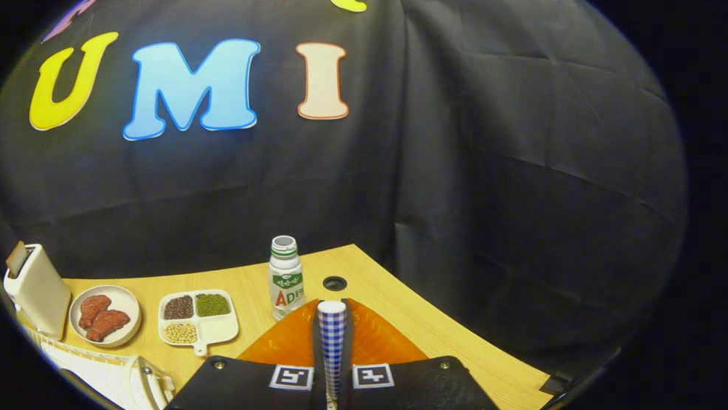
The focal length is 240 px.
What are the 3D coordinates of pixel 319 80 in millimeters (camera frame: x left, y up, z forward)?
(126, 439, 648)

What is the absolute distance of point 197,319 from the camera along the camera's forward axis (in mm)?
309

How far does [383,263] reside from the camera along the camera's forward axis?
98.4cm

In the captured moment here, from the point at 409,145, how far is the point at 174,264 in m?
0.867

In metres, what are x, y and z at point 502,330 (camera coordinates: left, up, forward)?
(-0.510, -0.502, 0.645)

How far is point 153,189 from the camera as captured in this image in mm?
432

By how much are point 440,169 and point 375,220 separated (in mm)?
329

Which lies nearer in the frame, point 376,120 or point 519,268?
point 519,268

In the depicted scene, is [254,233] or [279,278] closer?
[279,278]

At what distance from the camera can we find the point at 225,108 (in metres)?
0.502

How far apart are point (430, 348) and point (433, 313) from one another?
0.322 feet

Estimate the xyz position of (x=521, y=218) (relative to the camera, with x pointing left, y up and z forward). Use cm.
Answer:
(-47.6, -4.5, 62.0)

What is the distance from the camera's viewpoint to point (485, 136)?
2.187 feet

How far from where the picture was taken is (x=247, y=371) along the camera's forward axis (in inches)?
2.27

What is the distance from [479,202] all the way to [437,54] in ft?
2.048

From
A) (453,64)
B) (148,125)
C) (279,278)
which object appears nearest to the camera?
(279,278)

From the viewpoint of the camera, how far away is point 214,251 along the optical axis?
575 millimetres

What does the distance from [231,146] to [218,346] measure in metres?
0.529

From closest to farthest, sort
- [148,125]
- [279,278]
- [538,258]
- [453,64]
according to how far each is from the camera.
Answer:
1. [279,278]
2. [148,125]
3. [538,258]
4. [453,64]

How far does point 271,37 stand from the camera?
50.8 cm

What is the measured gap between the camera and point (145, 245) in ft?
1.426

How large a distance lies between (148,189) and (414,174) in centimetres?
81.5

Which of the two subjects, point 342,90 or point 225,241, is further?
point 342,90
